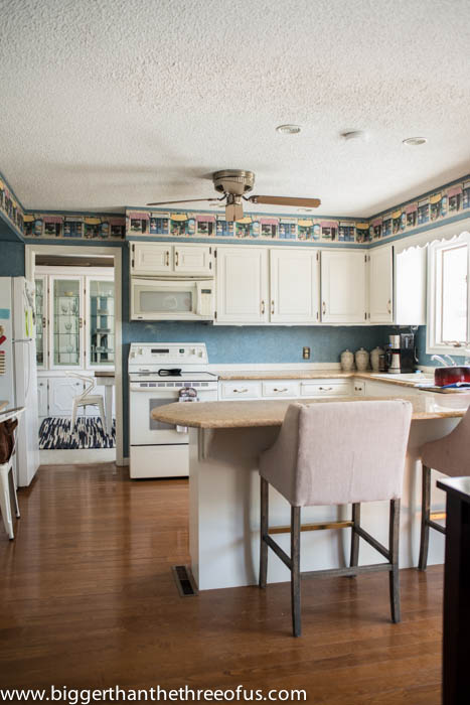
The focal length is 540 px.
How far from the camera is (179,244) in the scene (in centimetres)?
499

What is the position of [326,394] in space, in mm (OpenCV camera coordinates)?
(862, 393, 5109)

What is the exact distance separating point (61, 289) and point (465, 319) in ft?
18.4

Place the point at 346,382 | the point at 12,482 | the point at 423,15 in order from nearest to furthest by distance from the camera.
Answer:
the point at 423,15
the point at 12,482
the point at 346,382

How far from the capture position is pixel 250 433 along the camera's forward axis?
2598 millimetres

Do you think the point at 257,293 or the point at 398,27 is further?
the point at 257,293

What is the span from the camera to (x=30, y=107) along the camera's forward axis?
2.81 metres

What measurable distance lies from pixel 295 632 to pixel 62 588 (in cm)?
116

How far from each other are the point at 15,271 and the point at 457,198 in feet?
12.7

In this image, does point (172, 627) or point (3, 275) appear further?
point (3, 275)

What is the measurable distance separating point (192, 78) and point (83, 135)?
990 millimetres

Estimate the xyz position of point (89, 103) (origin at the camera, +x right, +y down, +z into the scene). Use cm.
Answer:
(-74, -127, 276)

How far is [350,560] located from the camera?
106 inches

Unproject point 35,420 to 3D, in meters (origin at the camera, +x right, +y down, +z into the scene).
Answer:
(-1.73, 0.59, 4.72)

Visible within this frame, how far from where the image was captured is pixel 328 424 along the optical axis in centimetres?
212

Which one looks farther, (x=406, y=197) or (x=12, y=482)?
(x=406, y=197)

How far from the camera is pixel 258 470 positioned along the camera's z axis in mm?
2643

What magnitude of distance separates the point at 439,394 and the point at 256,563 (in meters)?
1.58

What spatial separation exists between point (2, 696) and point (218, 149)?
302cm

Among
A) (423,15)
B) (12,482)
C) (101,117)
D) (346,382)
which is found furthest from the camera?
(346,382)

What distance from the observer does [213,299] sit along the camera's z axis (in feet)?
16.5

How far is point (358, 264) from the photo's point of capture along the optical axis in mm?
5344

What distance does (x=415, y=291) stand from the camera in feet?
15.8
